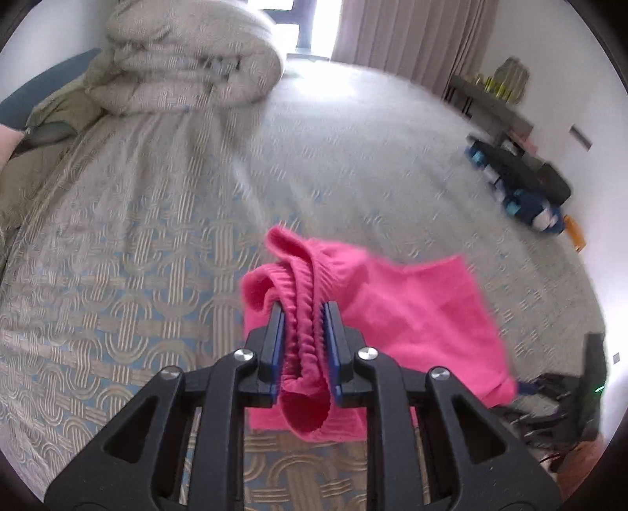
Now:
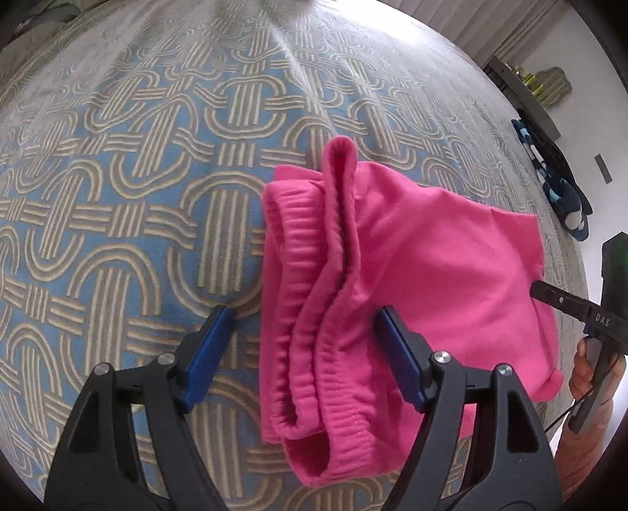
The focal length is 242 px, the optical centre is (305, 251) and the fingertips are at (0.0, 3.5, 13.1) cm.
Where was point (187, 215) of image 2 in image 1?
[203, 325]
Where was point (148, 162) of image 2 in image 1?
[176, 297]
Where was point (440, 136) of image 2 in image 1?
[368, 220]
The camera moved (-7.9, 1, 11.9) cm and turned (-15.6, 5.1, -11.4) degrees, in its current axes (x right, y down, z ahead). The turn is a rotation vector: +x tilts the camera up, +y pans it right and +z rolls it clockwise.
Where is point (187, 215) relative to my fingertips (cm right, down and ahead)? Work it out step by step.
Same point in image 1: (203, 325)
Lens distortion: too large to triangulate
Depth ≈ 12.9 cm
Right of the camera ≈ -6.9 cm
Down from the camera ≈ -2.1 cm
Offset = (right, down, depth) - fingertips = (-6.9, -2.1, 12.9) - (0.0, 3.5, 13.1) = (-6.9, -5.6, -0.2) cm
If I closed now, would that point be between the fingertips? no
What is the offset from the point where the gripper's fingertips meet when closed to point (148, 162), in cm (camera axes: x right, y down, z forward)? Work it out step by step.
Same point in image 1: (176, 297)
Lens distortion: too large to triangulate
Depth ≈ 13.2 cm
Right of the camera ≈ -10.7 cm
Down from the camera ≈ -6.1 cm
Offset = (right, down, depth) - fingertips = (-10.7, -6.1, 13.2) - (0.0, 3.5, 13.1) = (-10.7, -9.6, 0.1) cm
If I closed now, would that point be between the fingertips? no
